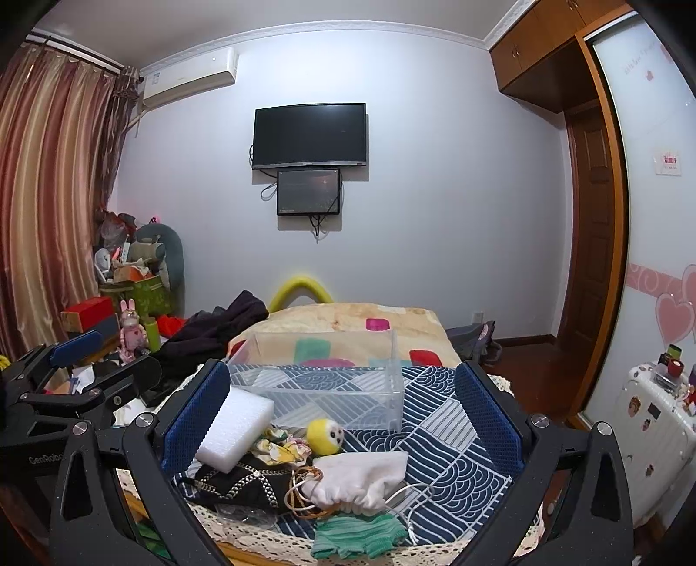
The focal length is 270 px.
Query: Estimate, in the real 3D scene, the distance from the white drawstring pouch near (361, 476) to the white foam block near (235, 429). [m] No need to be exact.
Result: That's roughly 0.13 m.
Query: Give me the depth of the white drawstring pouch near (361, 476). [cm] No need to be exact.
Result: The white drawstring pouch near (361, 476) sits about 21 cm away.
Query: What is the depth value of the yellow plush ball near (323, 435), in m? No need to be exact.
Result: 0.28 m from the camera.
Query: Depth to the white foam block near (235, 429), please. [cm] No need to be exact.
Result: The white foam block near (235, 429) sits about 24 cm away.
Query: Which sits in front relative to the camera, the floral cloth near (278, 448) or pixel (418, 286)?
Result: The floral cloth near (278, 448) is closer to the camera.
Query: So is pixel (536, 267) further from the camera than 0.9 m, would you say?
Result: yes
